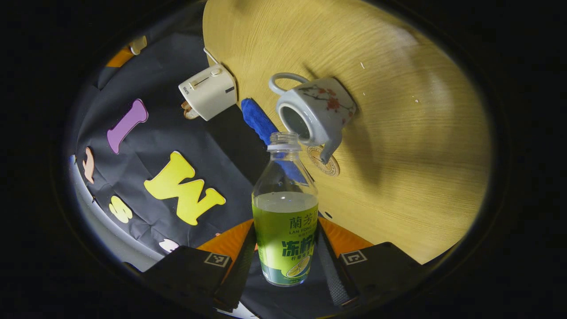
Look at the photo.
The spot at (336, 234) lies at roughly 3.8 inches from the camera.
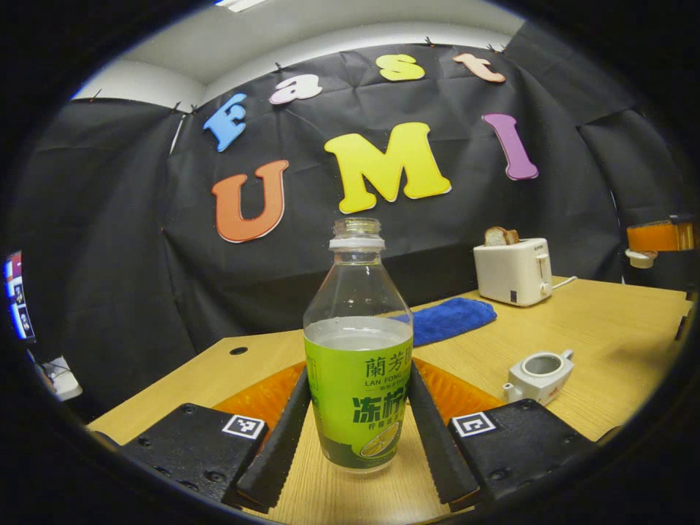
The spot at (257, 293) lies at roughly 25.9 inches from the camera.
